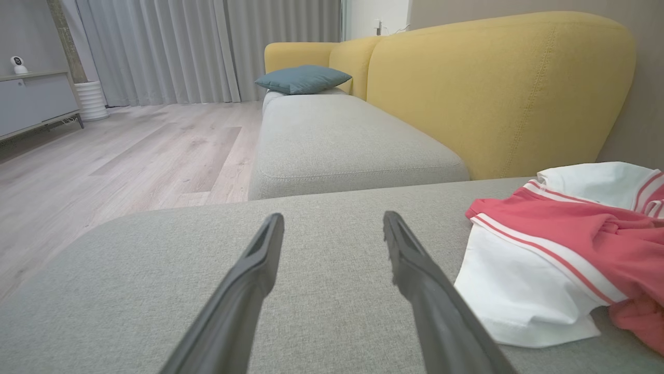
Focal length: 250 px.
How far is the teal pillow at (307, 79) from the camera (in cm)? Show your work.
True size ≈ 66.0 cm
Edge pixels: (254, 82), (351, 77)
Size in pixels = √((351 - 254)² + (82 - 77)²) = 97 px
Distance from the camera = focal length × true size / size in pixels = 250 × 66.0 / 97 = 170.1 cm
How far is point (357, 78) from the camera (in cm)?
163.0
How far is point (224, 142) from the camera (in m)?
1.85
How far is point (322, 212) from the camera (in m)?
0.36
